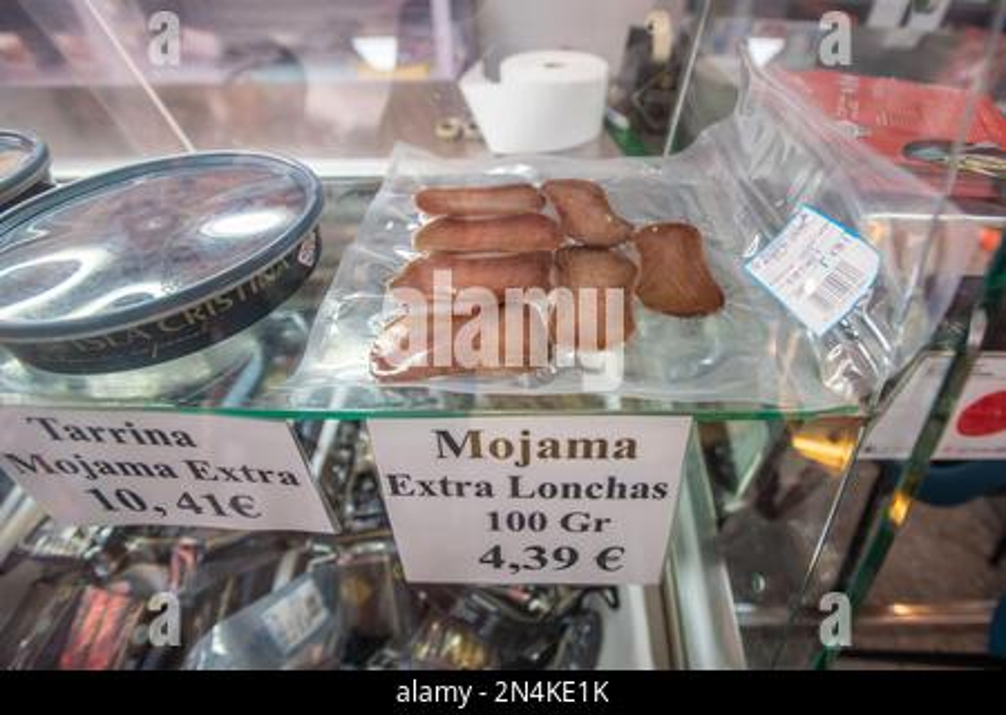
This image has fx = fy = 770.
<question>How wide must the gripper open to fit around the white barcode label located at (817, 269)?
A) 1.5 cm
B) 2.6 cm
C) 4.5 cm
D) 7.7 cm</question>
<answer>C</answer>
